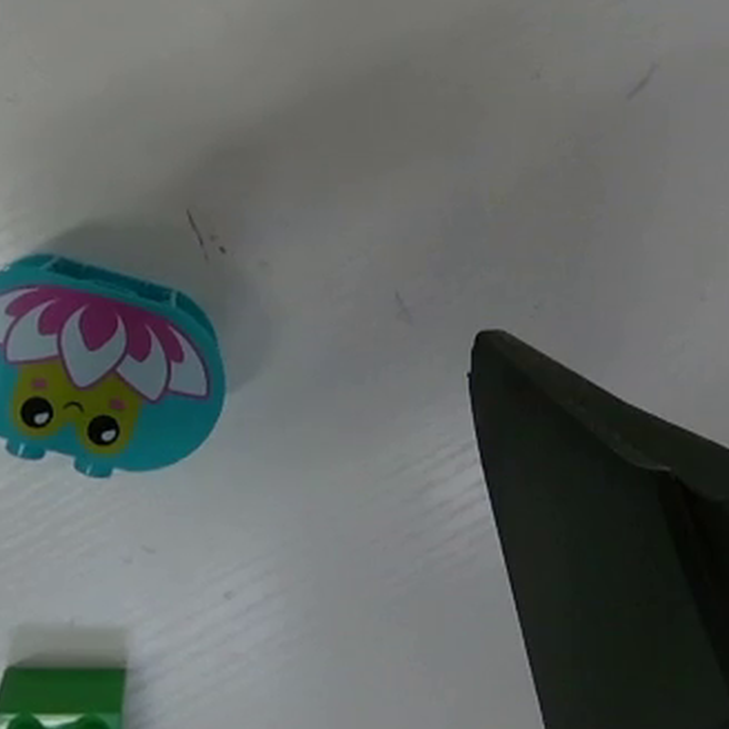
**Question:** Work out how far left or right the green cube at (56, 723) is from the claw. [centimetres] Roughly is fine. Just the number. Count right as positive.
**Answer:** -4

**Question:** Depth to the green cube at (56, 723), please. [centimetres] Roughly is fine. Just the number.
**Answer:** 21

